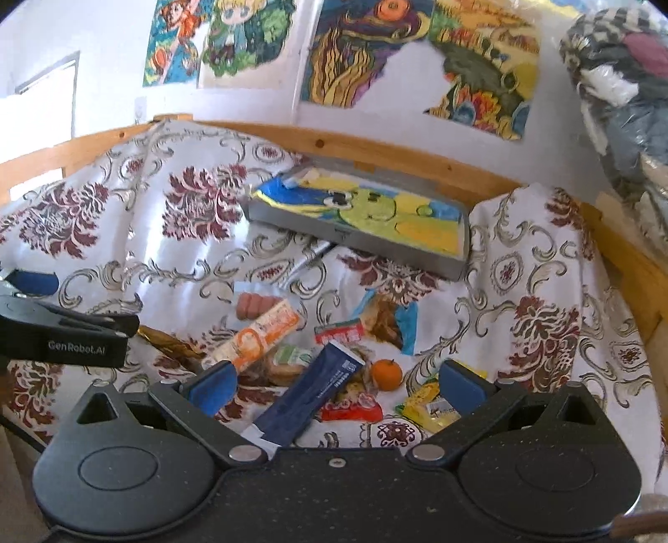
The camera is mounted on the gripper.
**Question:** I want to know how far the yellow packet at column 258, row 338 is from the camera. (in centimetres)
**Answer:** 32.2 centimetres

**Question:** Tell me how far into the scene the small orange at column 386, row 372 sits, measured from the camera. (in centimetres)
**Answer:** 32.2 centimetres

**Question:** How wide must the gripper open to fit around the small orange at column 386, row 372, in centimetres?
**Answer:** 3.3 centimetres

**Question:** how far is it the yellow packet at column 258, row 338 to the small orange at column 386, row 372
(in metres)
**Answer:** 0.140 metres

